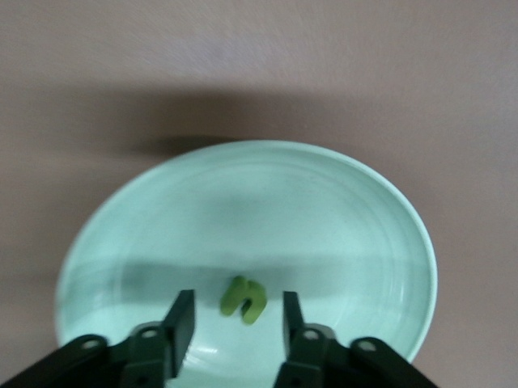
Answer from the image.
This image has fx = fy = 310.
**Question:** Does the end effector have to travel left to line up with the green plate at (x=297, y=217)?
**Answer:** no

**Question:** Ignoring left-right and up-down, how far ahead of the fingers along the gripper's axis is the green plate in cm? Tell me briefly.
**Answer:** The green plate is 1.4 centimeters ahead.

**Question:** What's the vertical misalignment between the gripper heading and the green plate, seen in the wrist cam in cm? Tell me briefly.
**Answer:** Move 4.6 centimeters up.

